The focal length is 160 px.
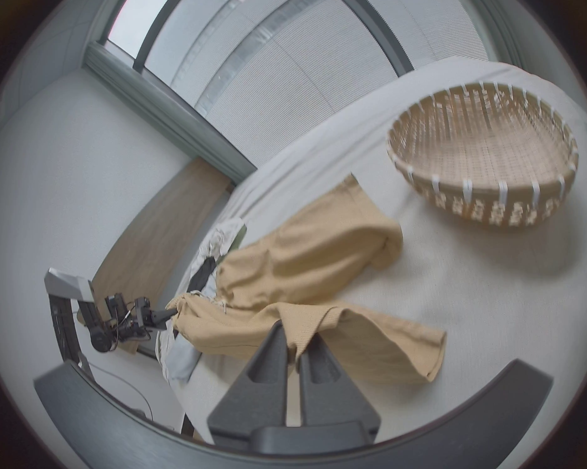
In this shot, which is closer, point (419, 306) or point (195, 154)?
point (419, 306)

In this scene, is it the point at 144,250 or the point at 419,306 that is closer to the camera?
the point at 419,306

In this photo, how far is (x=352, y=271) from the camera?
7.39 inches

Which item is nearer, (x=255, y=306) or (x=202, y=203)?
(x=255, y=306)

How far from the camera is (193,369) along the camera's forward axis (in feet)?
1.004

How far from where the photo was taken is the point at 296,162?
65.8cm

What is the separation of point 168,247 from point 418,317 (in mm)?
1185

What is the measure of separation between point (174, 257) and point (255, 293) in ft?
3.018

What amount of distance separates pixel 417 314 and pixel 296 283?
0.150 metres

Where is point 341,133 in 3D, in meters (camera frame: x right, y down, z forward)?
(0.182, -0.382, 0.543)

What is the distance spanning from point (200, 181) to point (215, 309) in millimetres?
1231

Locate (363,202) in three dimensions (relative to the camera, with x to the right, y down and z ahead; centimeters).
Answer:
(11.1, -5.2, 24.5)

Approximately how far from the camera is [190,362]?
0.311m

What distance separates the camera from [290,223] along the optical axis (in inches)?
13.80

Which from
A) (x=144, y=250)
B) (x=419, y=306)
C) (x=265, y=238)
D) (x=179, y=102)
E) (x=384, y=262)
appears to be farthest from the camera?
(x=179, y=102)

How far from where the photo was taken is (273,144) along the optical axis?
121.0 centimetres

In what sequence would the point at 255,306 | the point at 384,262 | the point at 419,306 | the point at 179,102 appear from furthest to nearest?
the point at 179,102, the point at 255,306, the point at 384,262, the point at 419,306

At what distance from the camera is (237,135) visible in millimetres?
1196

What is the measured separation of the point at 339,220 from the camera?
0.808ft

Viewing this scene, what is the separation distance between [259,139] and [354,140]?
1.019m

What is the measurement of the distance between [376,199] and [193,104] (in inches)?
63.82

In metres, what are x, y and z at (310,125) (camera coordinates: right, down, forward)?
(0.122, -0.792, 1.048)

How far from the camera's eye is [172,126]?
98.8cm
